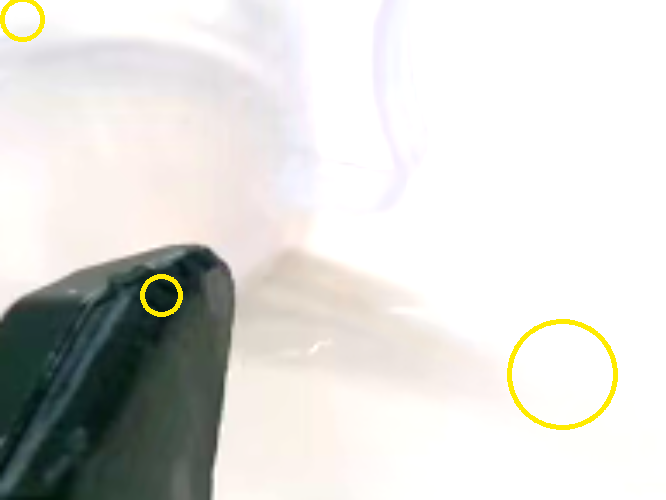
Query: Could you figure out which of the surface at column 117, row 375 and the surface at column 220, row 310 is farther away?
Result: the surface at column 220, row 310
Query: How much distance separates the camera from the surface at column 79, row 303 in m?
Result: 0.075 m
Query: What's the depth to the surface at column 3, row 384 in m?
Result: 0.067 m
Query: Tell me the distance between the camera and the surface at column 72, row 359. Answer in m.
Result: 0.069 m
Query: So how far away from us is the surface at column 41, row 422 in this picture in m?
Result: 0.064 m
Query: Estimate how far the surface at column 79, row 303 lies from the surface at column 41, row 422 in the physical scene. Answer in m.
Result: 0.014 m
